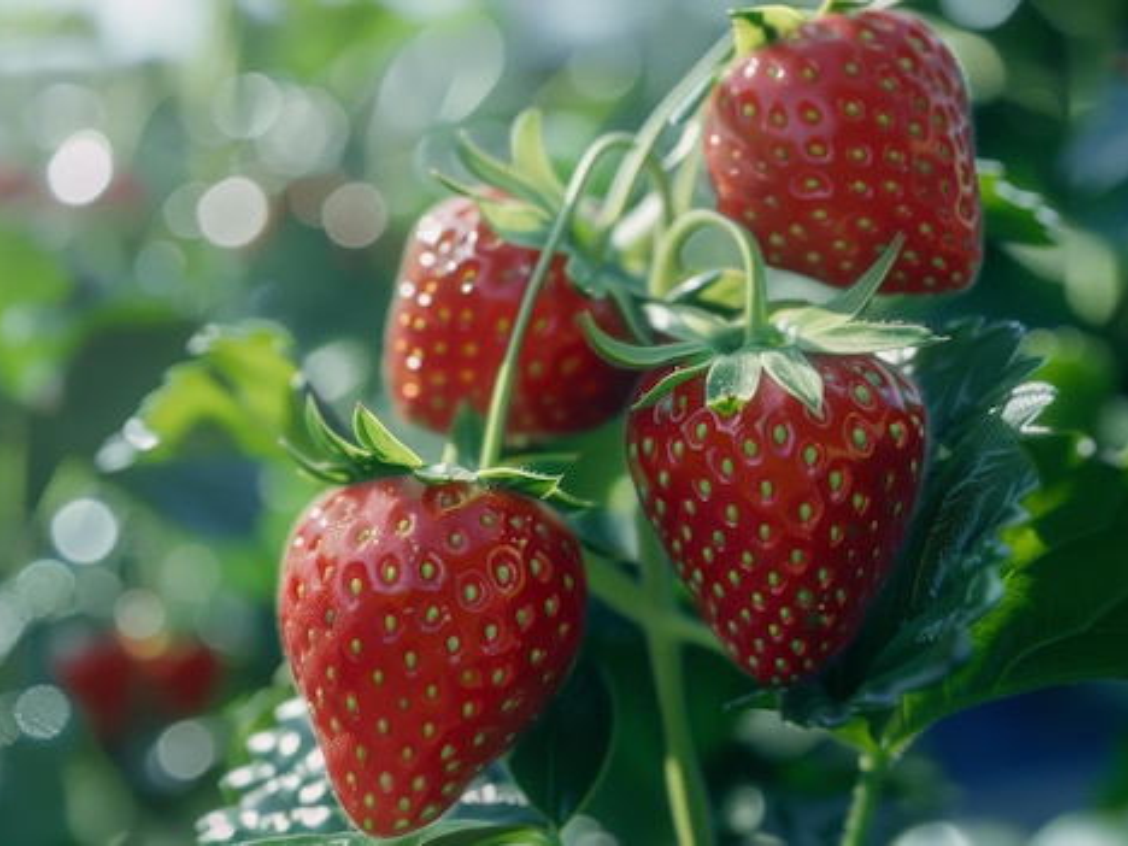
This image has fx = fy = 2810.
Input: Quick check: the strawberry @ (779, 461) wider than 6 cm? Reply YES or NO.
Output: NO
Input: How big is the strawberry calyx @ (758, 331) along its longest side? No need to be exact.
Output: 4 cm
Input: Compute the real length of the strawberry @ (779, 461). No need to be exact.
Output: 5 cm
